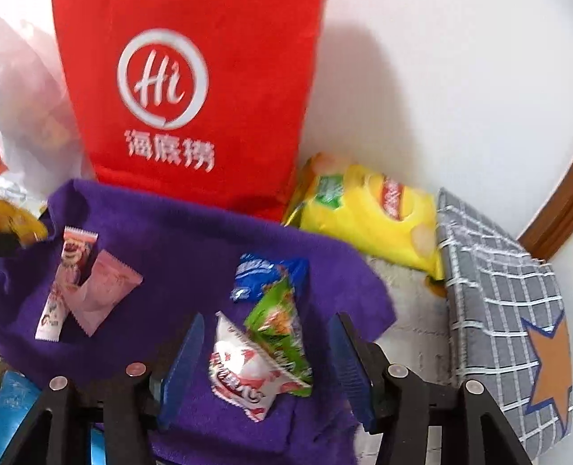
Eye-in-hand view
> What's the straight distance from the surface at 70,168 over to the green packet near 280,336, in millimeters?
approx. 307 mm
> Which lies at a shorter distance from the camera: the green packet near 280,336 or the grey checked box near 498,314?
the green packet
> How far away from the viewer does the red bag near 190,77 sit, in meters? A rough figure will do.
approx. 0.16 m
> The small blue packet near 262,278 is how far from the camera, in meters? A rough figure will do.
approx. 0.23 m
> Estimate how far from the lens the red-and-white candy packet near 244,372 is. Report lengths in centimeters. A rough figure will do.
approx. 15 cm
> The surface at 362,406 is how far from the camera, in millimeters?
approx. 66 mm
